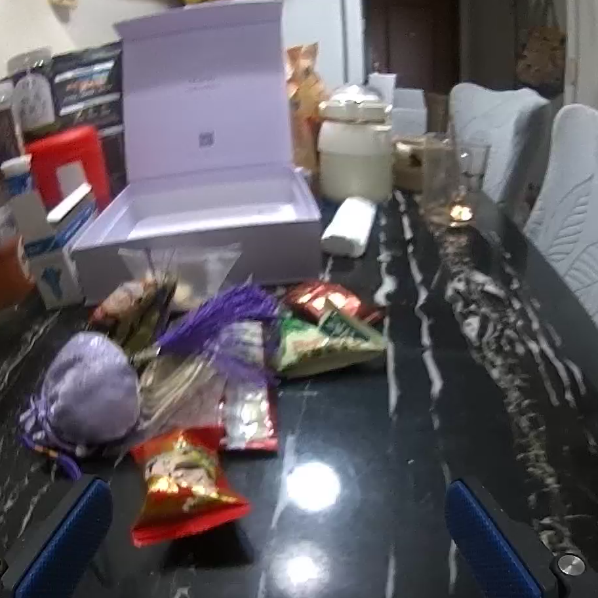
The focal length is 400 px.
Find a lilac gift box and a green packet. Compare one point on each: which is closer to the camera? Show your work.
Lilac gift box: at (212, 172), depth ≈ 48.5 cm
Green packet: at (343, 341), depth ≈ 25.3 cm
Depths: 25.3 < 48.5
Closer to the camera: green packet
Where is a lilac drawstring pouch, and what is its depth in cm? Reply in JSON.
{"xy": [84, 406], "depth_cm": 20.1}
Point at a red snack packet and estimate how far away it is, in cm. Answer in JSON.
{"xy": [190, 498], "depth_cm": 15.8}
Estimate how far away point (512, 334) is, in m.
0.282
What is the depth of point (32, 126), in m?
0.345
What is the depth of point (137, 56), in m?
0.417
